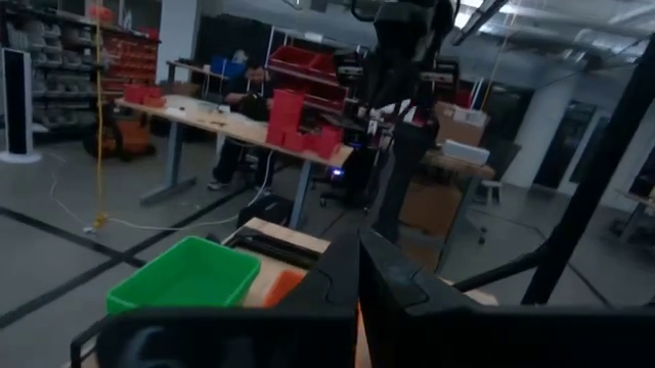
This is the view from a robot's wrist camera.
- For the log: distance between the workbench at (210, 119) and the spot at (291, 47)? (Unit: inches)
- About 99.1 in, straight-line.
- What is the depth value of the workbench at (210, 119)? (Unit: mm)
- About 2696 mm from the camera.
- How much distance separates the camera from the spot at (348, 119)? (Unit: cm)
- Looks like 370.5 cm.
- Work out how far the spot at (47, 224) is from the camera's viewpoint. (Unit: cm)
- About 216.6 cm from the camera.
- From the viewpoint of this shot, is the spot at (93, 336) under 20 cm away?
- Nope
